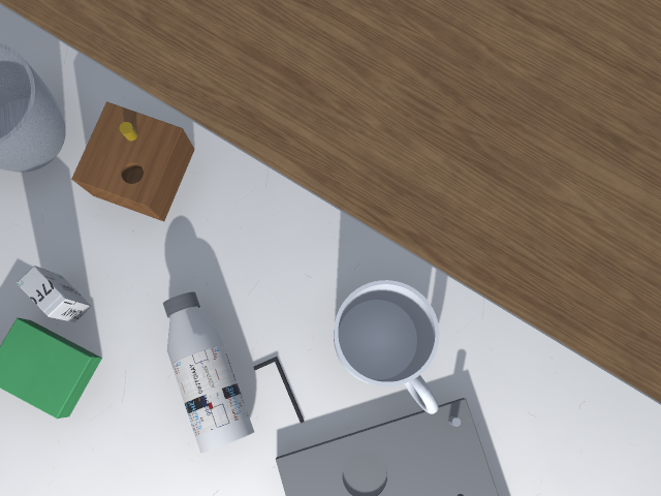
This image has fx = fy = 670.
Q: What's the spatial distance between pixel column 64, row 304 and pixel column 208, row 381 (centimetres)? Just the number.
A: 14
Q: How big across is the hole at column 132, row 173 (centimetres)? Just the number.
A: 2
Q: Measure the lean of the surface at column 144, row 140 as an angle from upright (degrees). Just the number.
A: 90
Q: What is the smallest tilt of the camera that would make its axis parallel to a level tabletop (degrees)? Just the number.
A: 79
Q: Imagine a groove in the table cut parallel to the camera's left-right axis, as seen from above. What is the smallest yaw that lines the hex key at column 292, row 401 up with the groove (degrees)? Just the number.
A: 66
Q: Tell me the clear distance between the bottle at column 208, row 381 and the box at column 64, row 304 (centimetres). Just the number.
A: 7
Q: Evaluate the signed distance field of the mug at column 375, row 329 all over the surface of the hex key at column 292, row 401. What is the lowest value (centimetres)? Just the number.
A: 5
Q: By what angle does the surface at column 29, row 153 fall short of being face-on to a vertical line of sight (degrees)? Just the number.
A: 85
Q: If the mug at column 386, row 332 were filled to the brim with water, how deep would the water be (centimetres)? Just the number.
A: 10
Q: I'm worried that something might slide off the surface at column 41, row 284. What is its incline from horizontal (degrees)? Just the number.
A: 1
